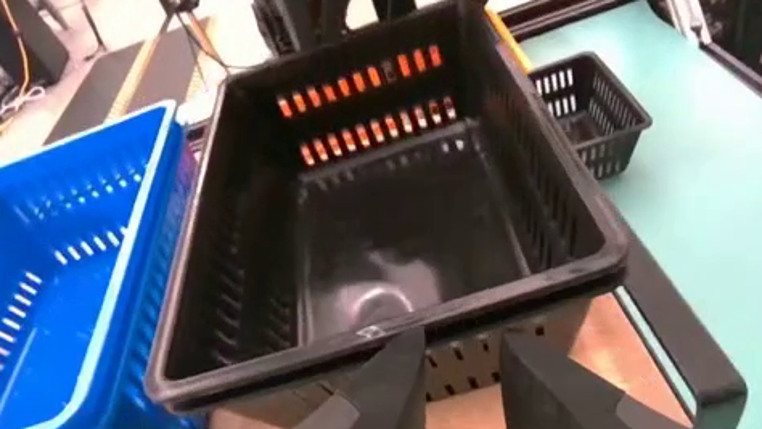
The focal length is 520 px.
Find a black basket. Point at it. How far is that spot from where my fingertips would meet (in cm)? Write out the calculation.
Where the fingertips would meet: pixel (464, 349), depth ~ 11.0 cm
Black basket: pixel (399, 212), depth ~ 22.1 cm
Ahead = object depth - fingertip depth = 22.1 - 11.0 = 11.1 cm
Right of the fingertips ~ -1.7 cm
Down from the fingertips ~ -3.8 cm
Total distance = sqrt(ahead**2 + right**2 + down**2) = sqrt(11.1**2 + (-1.7)**2 + (-3.8)**2) = 11.9 cm
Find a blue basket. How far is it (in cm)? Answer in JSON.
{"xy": [34, 256], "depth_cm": 24.0}
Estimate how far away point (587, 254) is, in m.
0.13
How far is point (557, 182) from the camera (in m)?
0.15
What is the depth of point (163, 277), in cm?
16.6
